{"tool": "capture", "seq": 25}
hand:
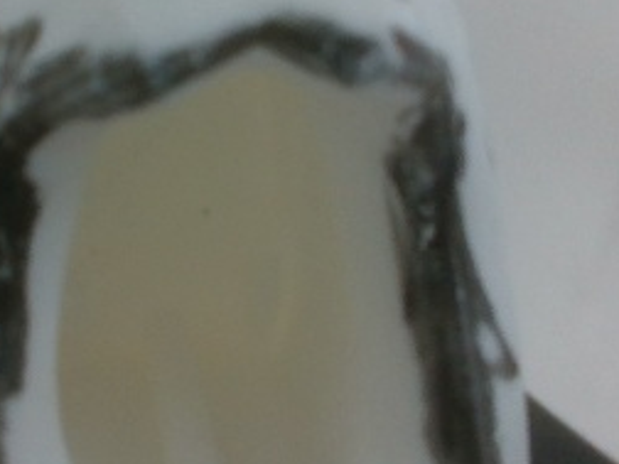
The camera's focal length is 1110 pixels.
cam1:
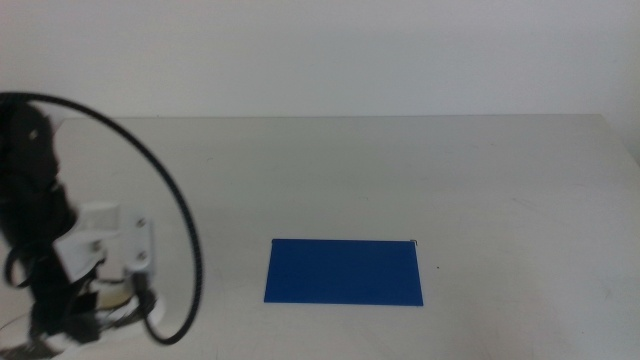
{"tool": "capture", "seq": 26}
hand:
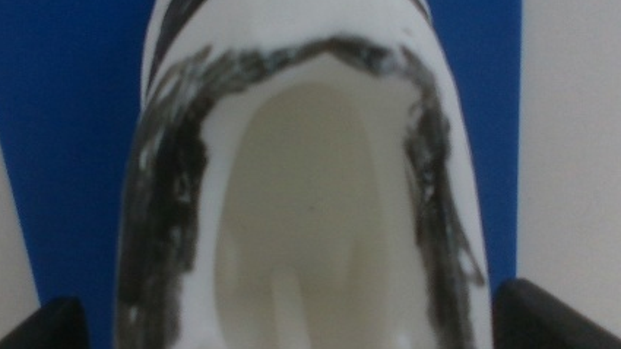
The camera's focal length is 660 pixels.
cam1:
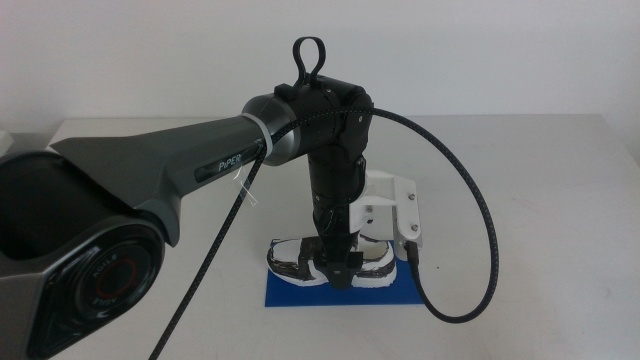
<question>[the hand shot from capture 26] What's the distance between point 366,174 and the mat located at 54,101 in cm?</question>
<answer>8.4</answer>
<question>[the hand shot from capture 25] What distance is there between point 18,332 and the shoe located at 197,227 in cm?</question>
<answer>1.5</answer>
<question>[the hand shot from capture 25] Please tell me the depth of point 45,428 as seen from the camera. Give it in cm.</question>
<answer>7.5</answer>
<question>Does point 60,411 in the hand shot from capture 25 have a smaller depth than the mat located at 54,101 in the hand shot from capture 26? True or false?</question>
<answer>true</answer>
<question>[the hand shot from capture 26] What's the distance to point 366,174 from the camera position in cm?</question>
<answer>8.7</answer>
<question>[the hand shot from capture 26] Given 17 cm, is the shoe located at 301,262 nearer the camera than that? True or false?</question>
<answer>true</answer>
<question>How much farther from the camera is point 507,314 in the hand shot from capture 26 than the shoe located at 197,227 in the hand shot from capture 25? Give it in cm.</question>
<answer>3.3</answer>
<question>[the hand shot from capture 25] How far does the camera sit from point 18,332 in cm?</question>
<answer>7.3</answer>
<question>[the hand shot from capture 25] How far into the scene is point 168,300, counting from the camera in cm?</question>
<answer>8.0</answer>
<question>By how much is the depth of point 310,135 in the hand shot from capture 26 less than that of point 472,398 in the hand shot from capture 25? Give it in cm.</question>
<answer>2.5</answer>
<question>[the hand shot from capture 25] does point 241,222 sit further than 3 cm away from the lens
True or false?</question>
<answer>true</answer>
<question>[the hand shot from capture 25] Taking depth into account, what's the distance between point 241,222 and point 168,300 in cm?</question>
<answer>0.8</answer>
